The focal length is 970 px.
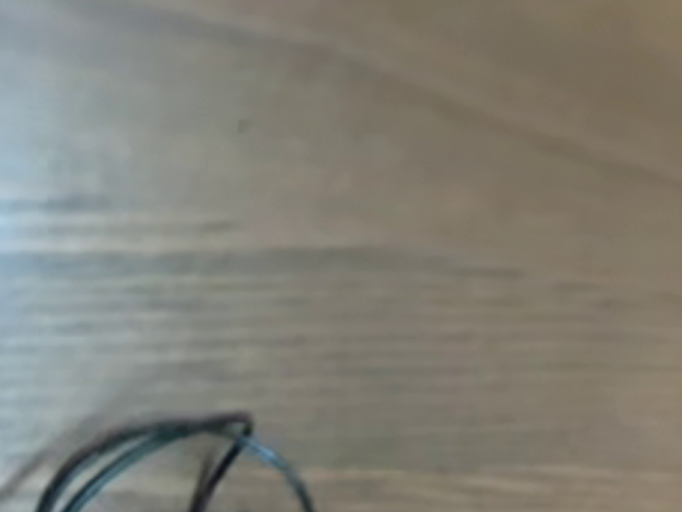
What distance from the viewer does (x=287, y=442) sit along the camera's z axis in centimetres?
48.5

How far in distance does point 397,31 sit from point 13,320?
0.264m

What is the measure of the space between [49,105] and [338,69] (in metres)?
0.157

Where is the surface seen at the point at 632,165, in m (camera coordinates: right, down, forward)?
(0.202, -0.063, 0.658)

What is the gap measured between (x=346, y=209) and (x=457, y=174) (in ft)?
0.272

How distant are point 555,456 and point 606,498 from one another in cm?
5.5

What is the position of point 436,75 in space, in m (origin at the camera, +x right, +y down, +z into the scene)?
(0.056, -0.104, 0.563)

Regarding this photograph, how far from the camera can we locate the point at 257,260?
486mm

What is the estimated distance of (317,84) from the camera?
1.692ft

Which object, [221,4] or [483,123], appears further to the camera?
[483,123]

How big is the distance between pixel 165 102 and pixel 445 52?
183 mm

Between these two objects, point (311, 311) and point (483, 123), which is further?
point (483, 123)

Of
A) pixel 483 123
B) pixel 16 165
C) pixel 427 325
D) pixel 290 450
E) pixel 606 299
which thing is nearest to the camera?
pixel 16 165

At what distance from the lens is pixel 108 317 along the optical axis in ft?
1.444

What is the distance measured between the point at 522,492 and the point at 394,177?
0.205 meters

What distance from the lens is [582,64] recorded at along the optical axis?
63.6 centimetres

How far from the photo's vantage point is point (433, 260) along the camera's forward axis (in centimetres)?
54.8

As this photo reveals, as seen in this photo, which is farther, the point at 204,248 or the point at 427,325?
the point at 427,325

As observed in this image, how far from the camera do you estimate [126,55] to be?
0.457 metres

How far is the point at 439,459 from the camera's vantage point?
1.766 feet

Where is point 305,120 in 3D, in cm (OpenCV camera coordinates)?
(-1.7, -7.0, 50.9)

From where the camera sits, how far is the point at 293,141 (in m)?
0.504

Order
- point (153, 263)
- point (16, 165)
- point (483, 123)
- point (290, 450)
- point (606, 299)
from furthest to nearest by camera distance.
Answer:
point (606, 299), point (483, 123), point (290, 450), point (153, 263), point (16, 165)
